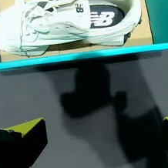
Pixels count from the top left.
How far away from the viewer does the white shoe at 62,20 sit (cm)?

Around 23.5 centimetres

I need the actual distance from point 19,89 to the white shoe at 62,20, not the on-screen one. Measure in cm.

Around 18.8 centimetres

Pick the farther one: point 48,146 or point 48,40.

Point 48,146

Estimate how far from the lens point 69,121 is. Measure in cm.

Around 35.4 centimetres

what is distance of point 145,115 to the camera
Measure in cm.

Around 36.1 centimetres

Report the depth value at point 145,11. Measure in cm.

Around 32.8 centimetres

